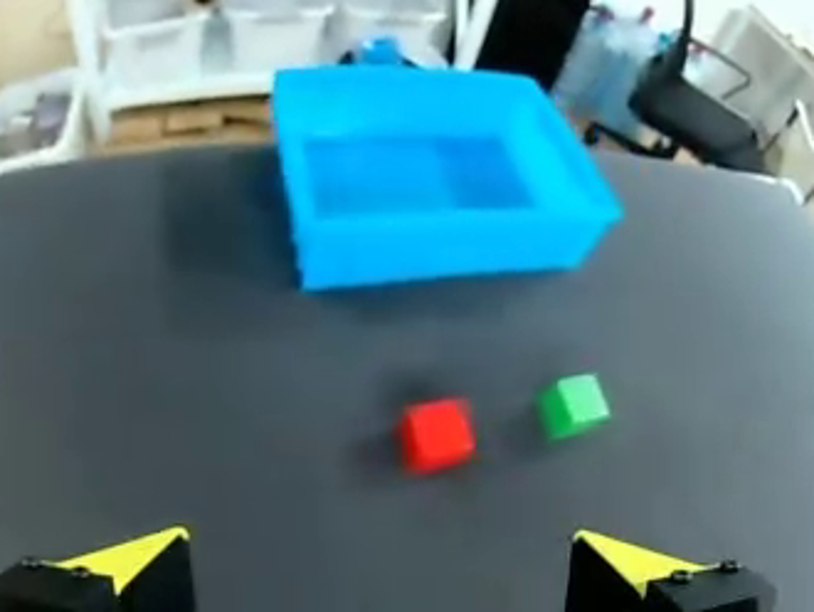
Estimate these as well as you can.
1. open gripper how much for the red cube located at (437, 428) (cm)? Roughly is fine. Don't use digits.
Four centimetres
2. farther from camera: the blue plastic box or the green cube located at (573, 408)?
The blue plastic box
3. how far away is the red cube located at (437, 428) from the camera in this shot
I need it in cm. Roughly is fine. Don't use digits.
Twenty-eight centimetres
